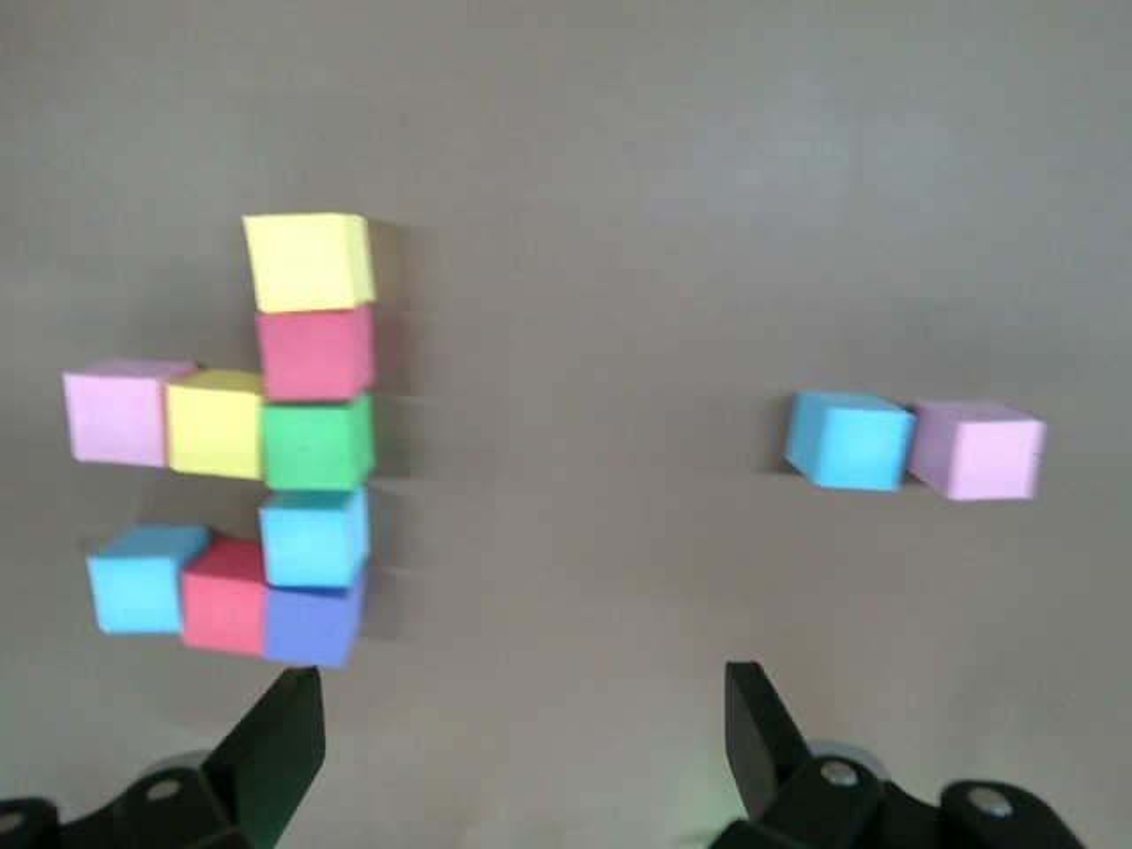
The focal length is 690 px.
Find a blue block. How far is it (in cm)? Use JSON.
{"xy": [849, 441], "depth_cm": 49.5}
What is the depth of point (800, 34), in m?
0.469
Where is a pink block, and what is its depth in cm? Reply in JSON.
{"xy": [977, 451], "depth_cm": 50.0}
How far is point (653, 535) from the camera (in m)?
0.574
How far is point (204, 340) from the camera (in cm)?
51.4
